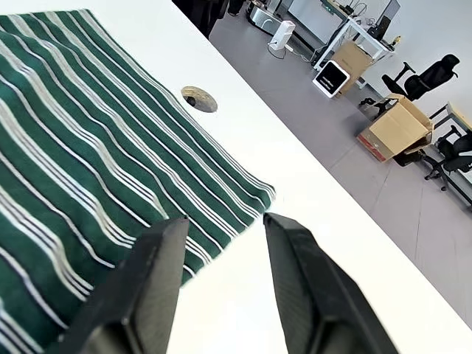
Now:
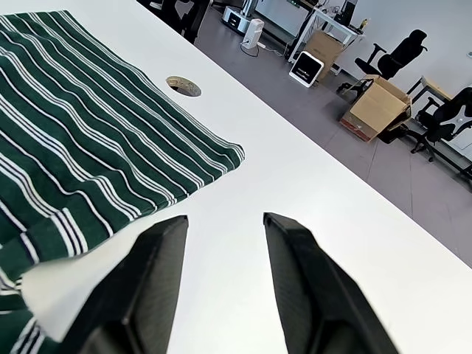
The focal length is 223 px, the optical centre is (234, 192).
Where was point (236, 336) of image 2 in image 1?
out of view
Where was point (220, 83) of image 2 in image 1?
[241, 101]
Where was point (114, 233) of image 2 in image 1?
hidden
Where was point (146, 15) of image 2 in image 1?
[174, 15]
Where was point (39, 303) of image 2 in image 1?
out of view
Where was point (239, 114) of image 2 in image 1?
[256, 139]
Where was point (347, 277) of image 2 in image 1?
on the gripper
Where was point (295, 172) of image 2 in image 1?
[308, 214]
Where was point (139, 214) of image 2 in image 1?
hidden
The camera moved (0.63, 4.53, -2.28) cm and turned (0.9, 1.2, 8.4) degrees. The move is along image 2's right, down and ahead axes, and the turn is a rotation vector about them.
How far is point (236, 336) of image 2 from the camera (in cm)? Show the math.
In image 1: out of view, so can't triangulate
Depth ≈ 15.5 cm
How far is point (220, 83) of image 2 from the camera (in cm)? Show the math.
In image 1: (241, 101)
Lens distortion: small
With the camera's turn undone = (241, 101) rotated by (-0.9, -1.2, -8.4) degrees = (223, 105)
Shift in y = 105 − 83 = 22 px
Pixels from centre = 105 − 192 = -87 px
Depth = (focal length × move down − pixels from centre × move ahead) ÷ shift = (223 × 4.53 − (-87) × (-2.28)) ÷ 22 = (1010.19 − 198.36) ÷ 22 = 811.83 ÷ 22 = 36.9 cm
